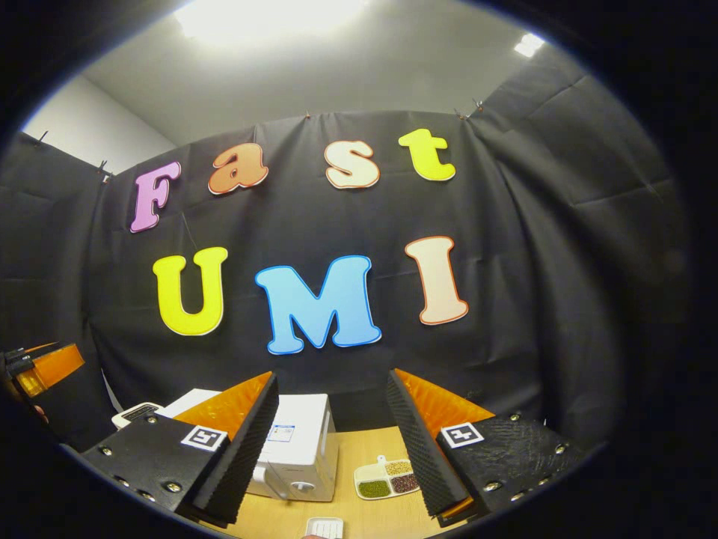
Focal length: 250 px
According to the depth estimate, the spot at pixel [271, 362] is sixty-four centimetres from the camera.
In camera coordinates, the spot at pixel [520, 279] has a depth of sixty-nine centimetres.
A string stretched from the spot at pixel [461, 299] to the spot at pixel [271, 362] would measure sixty-three centimetres.
